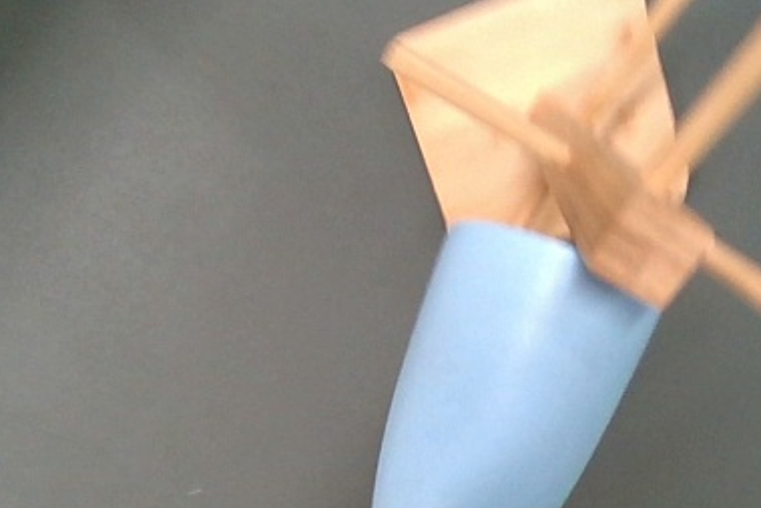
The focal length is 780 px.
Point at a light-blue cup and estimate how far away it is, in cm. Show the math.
Location: (525, 354)
Endpoints: (406, 354), (594, 449)
Size in the image = sqrt((594 - 406)^2 + (449 - 354)^2) = 211 px
Actual size: about 7.1 cm
Depth = focal length * actual size / size in the image = 780 * 7.1 / 211 = 26.2 cm
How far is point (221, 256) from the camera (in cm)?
58.5
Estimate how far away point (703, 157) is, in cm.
51.3
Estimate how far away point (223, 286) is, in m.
0.593
